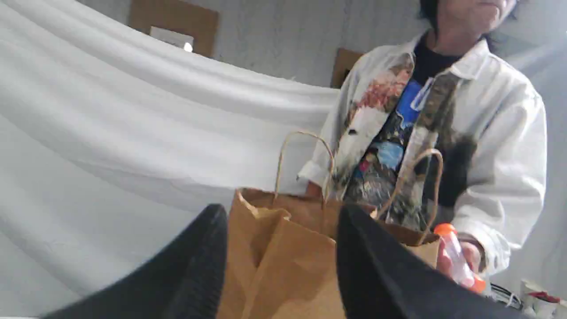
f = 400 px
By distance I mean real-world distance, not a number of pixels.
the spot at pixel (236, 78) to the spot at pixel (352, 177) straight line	45.7 centimetres.
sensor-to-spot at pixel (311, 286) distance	34.9 centimetres.
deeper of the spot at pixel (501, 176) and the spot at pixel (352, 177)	The spot at pixel (352, 177).
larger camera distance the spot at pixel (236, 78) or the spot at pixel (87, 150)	The spot at pixel (236, 78).
